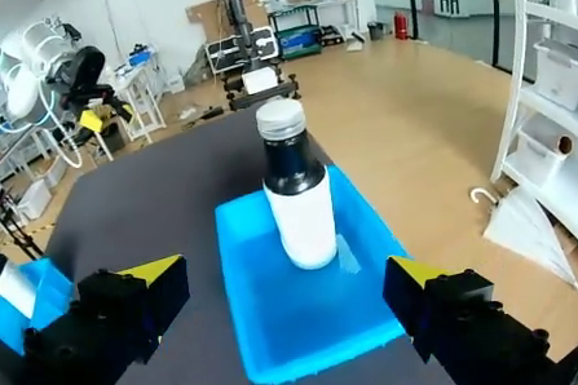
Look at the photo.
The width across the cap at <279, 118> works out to 3.8 centimetres.
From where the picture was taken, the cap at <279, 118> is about 21.7 centimetres away.
